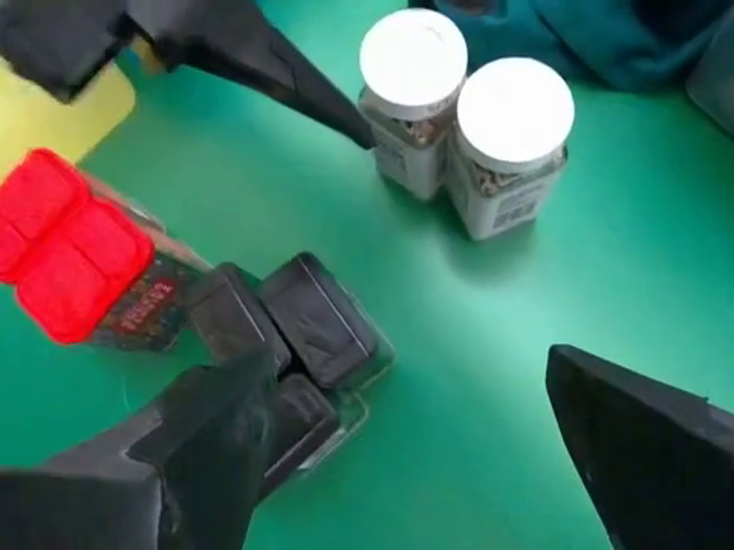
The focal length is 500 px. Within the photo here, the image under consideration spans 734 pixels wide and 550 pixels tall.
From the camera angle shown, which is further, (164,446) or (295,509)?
(295,509)

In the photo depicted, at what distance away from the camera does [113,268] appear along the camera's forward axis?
0.236m

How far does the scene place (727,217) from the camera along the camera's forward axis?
0.917 feet

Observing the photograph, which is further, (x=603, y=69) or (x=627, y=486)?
(x=603, y=69)

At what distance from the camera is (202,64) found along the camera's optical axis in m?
0.172

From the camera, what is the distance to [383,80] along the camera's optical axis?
209mm

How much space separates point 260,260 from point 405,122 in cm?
13.9

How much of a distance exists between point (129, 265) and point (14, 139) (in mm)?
143

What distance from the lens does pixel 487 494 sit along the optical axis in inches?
10.47

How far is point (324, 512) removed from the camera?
27.6 centimetres

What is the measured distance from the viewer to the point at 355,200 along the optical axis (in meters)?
0.314

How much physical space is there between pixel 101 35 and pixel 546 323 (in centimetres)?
24.7

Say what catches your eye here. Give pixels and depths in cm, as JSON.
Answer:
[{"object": "dark grey boxes", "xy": [302, 330], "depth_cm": 21.7}]

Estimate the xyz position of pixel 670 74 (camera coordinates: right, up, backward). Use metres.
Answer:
(0.176, 0.117, -0.288)

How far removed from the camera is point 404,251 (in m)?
0.303

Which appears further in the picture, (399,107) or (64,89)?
(399,107)

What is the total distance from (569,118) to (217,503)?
182mm

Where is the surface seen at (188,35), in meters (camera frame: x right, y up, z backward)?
(-0.049, 0.065, -0.135)
